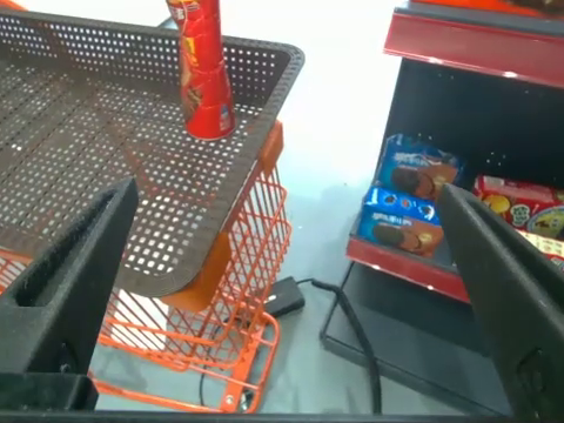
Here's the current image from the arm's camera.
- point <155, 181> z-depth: 0.440 metres
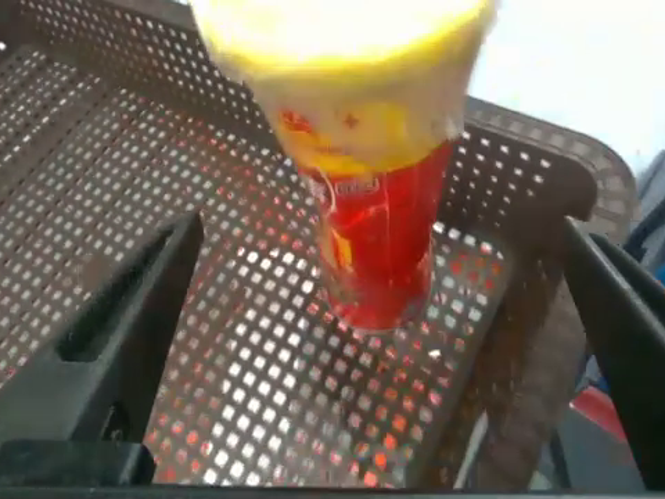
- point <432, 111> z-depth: 0.104 metres
